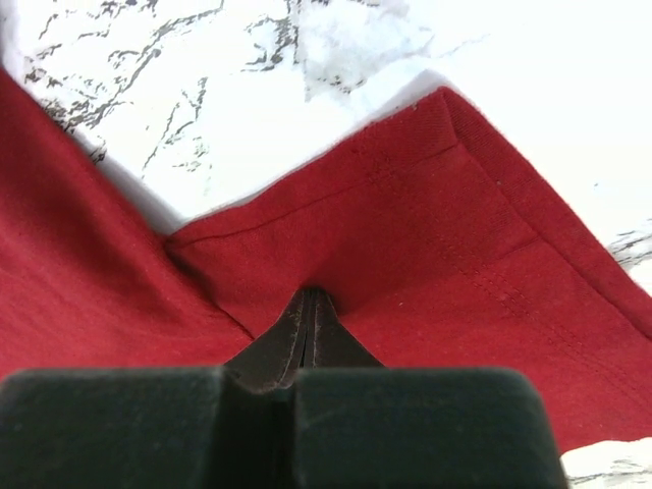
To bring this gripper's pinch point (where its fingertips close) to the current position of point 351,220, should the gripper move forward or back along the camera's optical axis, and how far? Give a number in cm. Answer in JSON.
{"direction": "back", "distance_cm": 2.4}

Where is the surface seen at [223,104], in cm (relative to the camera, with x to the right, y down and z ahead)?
(-2.8, -3.8, 10.8)

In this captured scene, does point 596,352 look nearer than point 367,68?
No

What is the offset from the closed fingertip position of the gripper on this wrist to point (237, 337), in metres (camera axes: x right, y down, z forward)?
(-0.032, 0.018, 0.018)

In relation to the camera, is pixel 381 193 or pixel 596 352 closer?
pixel 381 193

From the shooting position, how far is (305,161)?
0.116 meters

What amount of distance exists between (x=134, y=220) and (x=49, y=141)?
0.033m

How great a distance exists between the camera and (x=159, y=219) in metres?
0.137

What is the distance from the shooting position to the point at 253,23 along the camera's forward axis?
0.094 metres

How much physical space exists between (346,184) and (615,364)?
126 mm

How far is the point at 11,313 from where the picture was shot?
0.563 ft

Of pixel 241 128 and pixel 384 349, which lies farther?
pixel 384 349

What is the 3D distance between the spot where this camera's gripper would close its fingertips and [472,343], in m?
0.065

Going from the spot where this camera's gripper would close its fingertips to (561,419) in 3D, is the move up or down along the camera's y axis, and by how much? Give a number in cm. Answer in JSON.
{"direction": "down", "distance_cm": 5.8}

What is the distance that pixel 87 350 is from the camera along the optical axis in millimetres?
188

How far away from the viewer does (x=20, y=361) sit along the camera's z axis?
0.659 feet

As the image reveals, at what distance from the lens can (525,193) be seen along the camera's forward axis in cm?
11.2

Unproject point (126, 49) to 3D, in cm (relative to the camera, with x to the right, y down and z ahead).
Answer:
(-5.2, -5.1, 10.2)

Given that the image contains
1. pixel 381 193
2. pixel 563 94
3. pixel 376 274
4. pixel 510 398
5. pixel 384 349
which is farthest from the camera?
pixel 384 349

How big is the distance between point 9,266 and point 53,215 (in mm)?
42

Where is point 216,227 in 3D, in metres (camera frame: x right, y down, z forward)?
(-0.038, -0.006, 0.134)

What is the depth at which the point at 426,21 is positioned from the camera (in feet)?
0.293

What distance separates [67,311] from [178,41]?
123mm

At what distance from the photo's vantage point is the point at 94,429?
31mm

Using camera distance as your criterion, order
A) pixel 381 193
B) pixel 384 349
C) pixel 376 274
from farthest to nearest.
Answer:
1. pixel 384 349
2. pixel 376 274
3. pixel 381 193

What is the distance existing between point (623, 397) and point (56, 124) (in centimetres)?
23.0

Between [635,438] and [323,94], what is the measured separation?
204 millimetres
